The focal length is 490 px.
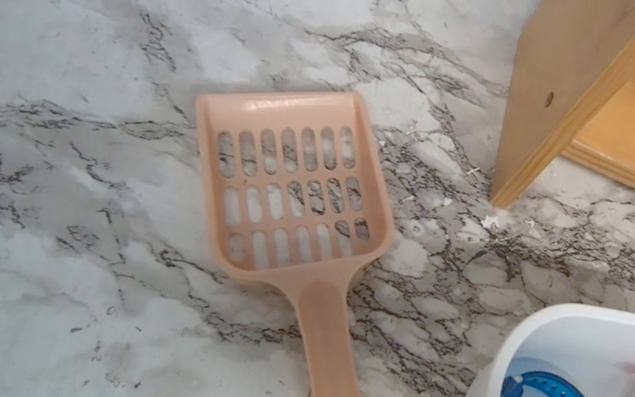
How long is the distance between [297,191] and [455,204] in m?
0.094

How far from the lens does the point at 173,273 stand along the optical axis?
10.15 inches

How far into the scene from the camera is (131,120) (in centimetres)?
29.0

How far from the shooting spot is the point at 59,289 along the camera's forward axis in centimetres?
25.1

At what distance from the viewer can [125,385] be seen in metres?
0.236

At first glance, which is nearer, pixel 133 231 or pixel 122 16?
pixel 133 231

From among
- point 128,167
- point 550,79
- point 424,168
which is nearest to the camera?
point 550,79

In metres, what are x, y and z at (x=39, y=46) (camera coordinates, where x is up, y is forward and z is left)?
(0.073, 0.302, 0.135)

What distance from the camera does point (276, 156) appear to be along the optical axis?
289 mm

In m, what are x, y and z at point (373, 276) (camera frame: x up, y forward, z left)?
(-0.040, 0.266, -0.032)

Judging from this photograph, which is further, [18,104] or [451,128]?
[451,128]

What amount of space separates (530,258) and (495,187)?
47 mm

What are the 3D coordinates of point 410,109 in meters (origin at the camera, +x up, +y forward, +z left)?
(0.055, 0.317, -0.063)

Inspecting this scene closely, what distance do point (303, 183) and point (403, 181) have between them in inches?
2.33

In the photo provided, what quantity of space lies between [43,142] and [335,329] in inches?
6.49

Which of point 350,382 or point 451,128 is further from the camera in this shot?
point 451,128

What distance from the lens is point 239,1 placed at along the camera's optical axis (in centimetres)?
33.5

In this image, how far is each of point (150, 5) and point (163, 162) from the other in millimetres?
99

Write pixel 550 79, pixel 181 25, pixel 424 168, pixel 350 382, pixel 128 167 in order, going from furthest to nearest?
pixel 181 25
pixel 424 168
pixel 128 167
pixel 550 79
pixel 350 382

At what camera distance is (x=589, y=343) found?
0.216m

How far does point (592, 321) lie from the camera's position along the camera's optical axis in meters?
0.198

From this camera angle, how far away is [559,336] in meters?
0.210

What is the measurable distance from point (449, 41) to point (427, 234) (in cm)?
14.9
